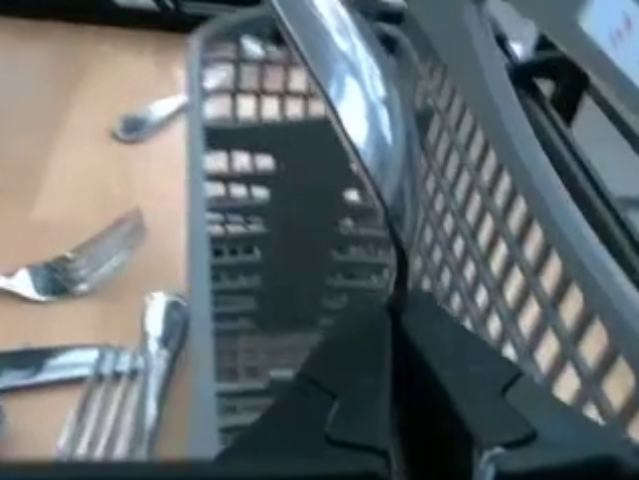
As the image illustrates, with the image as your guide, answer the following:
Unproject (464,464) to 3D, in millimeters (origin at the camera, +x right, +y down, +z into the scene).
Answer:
(14, 22, 64)

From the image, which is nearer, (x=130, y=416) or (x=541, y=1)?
(x=541, y=1)

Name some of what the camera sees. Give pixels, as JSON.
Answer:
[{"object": "spoon", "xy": [321, 23]}]

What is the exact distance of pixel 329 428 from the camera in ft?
0.208

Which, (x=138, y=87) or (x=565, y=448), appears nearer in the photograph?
(x=565, y=448)

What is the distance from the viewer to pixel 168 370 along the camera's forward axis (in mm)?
297

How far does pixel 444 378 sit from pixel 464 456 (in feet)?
0.038

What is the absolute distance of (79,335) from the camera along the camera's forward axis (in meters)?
0.306

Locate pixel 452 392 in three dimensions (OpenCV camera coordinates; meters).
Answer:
(0.014, 0.016, 0.071)

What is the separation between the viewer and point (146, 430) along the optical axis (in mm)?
272

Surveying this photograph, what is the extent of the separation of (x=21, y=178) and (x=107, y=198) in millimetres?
54

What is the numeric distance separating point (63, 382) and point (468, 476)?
25.8 centimetres

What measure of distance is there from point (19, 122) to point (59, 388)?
221mm

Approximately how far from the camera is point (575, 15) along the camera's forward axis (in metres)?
0.183

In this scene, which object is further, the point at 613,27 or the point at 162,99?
the point at 162,99

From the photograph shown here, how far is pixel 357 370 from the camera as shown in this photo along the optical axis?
76 mm

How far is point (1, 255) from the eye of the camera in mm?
337

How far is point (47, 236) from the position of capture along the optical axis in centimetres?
35.2
